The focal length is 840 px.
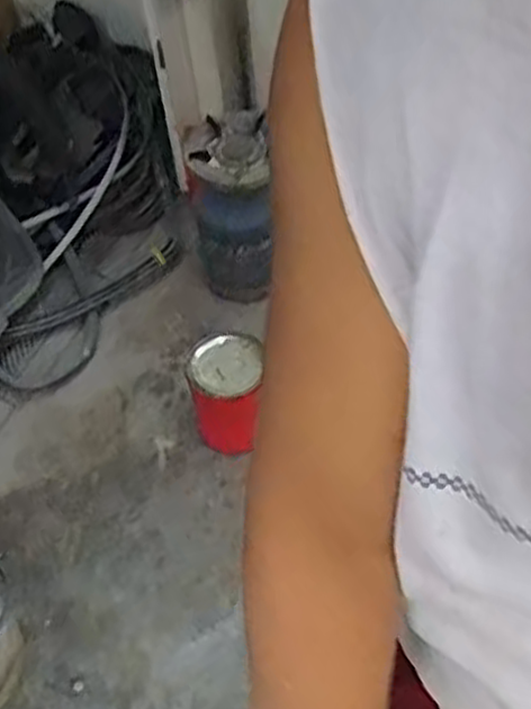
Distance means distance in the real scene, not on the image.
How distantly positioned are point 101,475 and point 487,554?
1.439 metres

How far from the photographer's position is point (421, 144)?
0.885 ft

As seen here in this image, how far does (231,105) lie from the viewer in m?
1.899

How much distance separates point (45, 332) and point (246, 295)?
47.8cm

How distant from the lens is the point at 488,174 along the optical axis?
26.0cm

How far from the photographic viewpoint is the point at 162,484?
5.606 feet

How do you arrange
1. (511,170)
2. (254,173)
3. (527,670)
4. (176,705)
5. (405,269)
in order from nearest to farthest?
(511,170) < (405,269) < (527,670) < (176,705) < (254,173)

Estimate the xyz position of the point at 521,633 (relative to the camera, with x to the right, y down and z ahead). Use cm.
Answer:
(12.1, 13.2, 39.4)

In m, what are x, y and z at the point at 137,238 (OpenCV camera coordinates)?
(-0.316, -0.282, 2.103)

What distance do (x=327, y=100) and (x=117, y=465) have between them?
1.531m

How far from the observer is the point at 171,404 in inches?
71.81

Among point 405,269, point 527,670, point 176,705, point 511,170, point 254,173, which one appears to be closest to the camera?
point 511,170

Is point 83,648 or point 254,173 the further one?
point 254,173

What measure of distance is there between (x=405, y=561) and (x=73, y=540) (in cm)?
131.3

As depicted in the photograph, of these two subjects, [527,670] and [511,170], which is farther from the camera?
[527,670]

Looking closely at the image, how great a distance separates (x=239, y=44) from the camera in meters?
1.896

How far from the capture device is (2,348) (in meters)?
1.857

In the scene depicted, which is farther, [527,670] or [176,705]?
[176,705]

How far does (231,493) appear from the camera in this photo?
65.38 inches

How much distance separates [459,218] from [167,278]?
5.758ft

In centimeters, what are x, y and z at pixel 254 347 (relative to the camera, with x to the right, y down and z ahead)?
(-2.2, -1.1, 168.0)

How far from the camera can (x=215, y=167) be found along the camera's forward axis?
1664mm

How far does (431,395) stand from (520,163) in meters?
0.095
